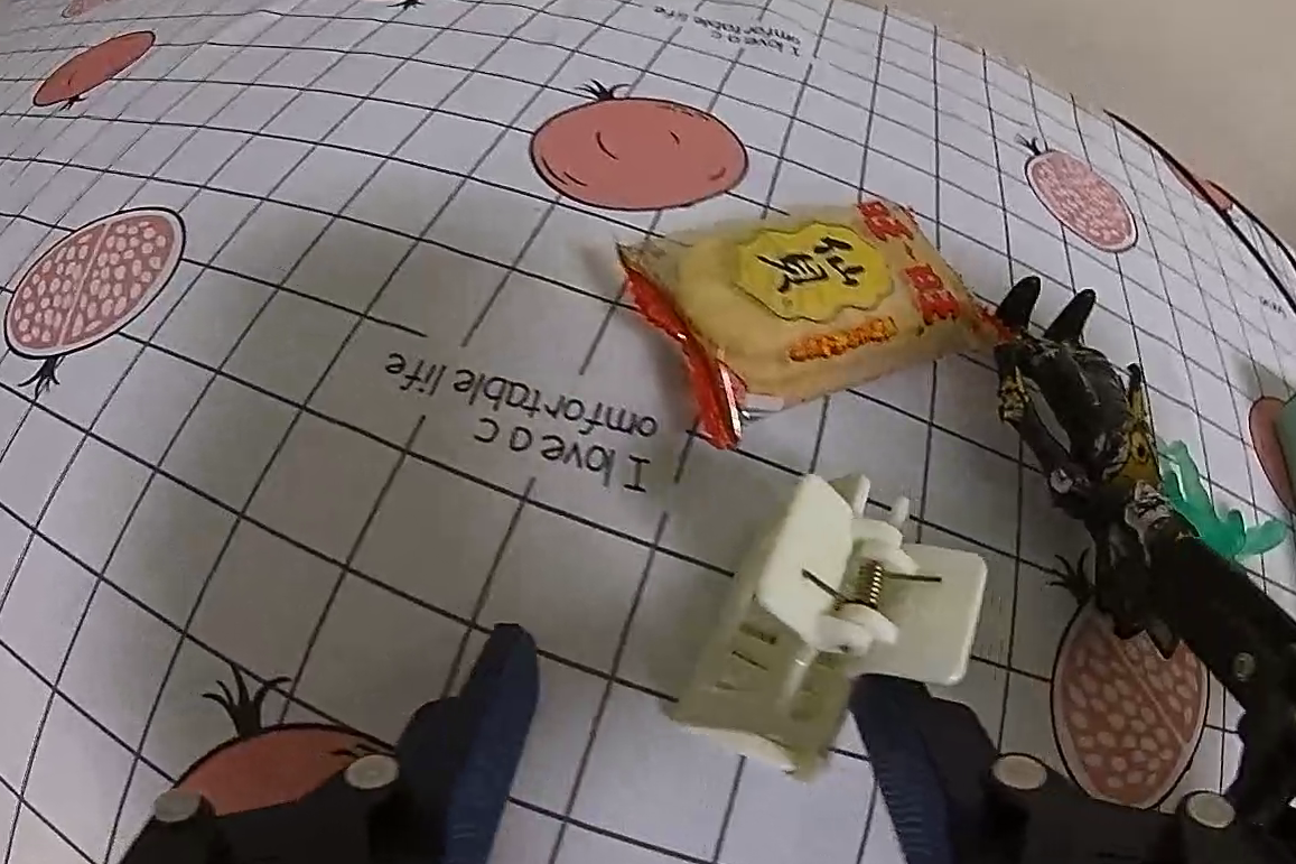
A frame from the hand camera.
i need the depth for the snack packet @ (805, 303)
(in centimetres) ~14 centimetres.
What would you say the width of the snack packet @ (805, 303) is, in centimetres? ~4 centimetres.
